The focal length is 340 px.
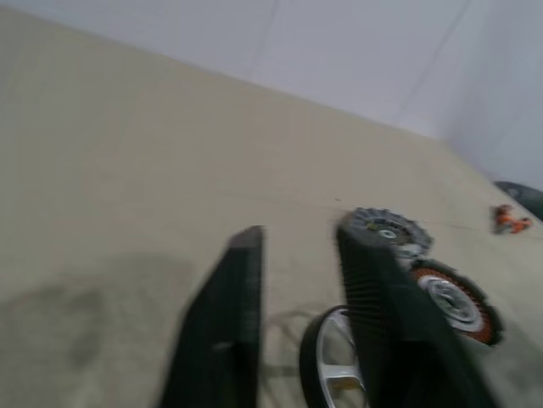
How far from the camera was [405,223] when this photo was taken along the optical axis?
1.305ft

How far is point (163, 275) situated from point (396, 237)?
257 millimetres

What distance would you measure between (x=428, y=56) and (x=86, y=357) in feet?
2.989

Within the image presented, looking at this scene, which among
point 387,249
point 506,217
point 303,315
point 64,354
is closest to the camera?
point 387,249

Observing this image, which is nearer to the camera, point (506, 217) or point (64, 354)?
point (64, 354)

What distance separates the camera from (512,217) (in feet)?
1.999

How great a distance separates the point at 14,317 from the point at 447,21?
938 mm

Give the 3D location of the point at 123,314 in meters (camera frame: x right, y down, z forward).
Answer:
(-0.091, 0.066, 0.200)

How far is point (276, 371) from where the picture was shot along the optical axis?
20.9 centimetres

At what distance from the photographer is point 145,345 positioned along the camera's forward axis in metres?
0.191

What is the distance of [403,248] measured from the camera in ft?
1.181

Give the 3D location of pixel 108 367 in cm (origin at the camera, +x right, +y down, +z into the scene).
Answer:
(-8.8, 8.6, 17.4)

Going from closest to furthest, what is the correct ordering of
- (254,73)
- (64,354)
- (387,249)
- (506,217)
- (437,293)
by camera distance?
1. (387,249)
2. (64,354)
3. (437,293)
4. (506,217)
5. (254,73)

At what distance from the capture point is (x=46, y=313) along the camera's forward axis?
183mm

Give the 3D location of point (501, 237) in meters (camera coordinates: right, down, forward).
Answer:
(0.378, 0.054, 0.554)

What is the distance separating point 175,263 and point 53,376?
10.0cm

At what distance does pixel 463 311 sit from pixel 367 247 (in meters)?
0.288

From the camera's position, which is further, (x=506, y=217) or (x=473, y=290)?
(x=506, y=217)

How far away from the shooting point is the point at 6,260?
19.9 cm

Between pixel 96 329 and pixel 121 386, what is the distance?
0.037 metres

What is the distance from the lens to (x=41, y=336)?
173mm

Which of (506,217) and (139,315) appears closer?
(139,315)

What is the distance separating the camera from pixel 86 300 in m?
0.199
